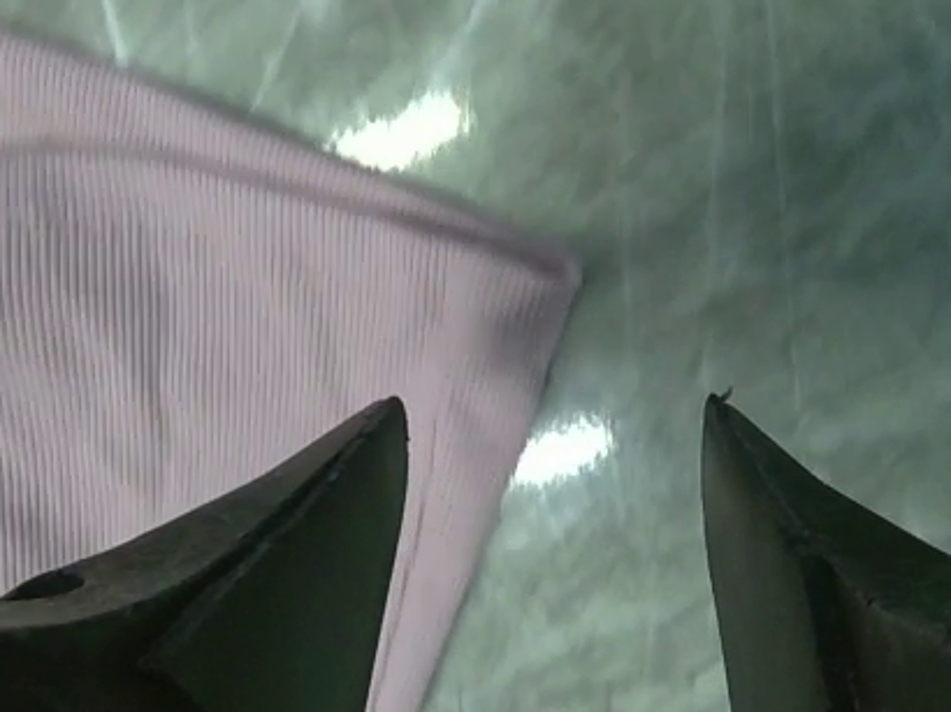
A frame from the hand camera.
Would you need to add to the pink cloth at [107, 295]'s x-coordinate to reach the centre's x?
yes
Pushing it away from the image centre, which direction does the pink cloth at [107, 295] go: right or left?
left
